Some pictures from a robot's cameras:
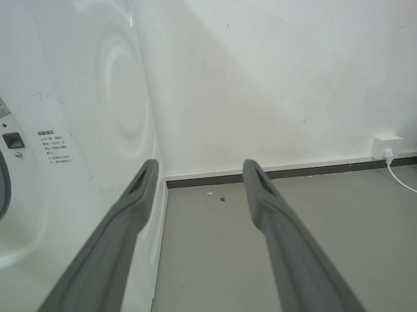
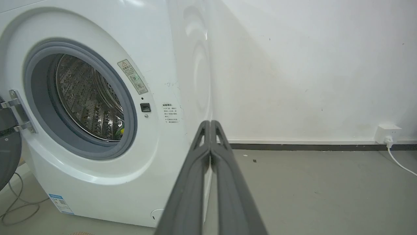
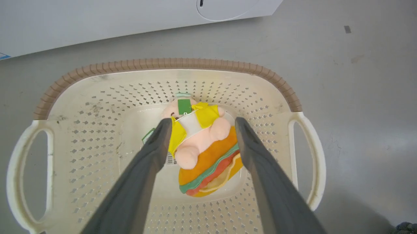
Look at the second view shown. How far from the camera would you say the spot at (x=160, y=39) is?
29.6cm.
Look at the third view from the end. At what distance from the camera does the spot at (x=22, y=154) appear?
28.2cm.
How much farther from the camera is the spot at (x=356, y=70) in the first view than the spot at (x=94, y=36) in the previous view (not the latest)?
43.5cm.
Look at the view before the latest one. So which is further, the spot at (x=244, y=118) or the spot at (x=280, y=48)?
The spot at (x=244, y=118).
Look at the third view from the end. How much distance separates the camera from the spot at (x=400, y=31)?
70.9cm.
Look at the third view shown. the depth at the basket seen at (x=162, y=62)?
18.1cm.
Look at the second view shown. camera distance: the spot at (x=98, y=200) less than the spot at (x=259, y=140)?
Yes.
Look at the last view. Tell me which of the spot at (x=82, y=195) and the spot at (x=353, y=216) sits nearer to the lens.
The spot at (x=82, y=195).
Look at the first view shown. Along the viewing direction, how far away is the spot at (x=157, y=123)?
79.3cm.
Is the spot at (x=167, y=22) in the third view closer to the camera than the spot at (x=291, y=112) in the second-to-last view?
Yes.
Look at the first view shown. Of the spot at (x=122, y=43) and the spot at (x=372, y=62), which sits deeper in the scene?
The spot at (x=372, y=62).
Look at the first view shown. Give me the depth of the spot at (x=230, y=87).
75.4cm.
